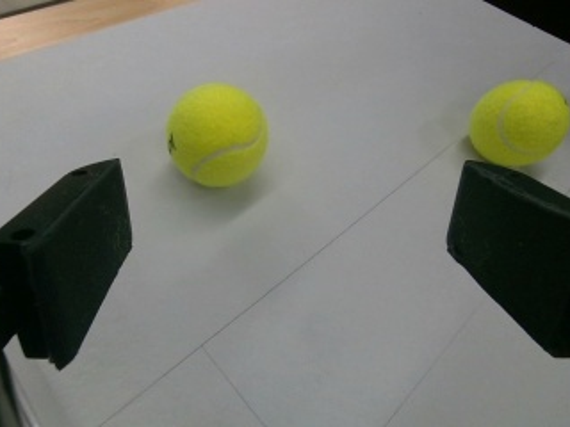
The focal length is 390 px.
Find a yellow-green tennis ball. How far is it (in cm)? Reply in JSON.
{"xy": [521, 118], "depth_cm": 27.6}
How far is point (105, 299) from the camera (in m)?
0.213
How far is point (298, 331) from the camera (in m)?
0.218
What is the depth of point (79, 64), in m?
0.331
